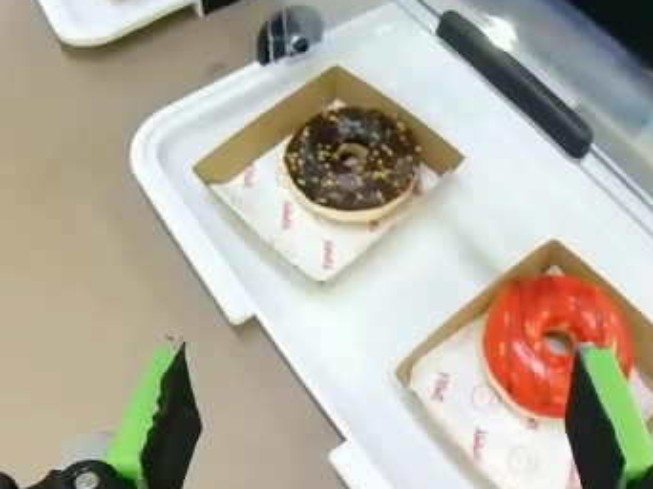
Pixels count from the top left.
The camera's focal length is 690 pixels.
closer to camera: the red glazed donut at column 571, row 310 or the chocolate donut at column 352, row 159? the red glazed donut
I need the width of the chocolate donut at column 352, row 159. Best guess: 0.09 m.
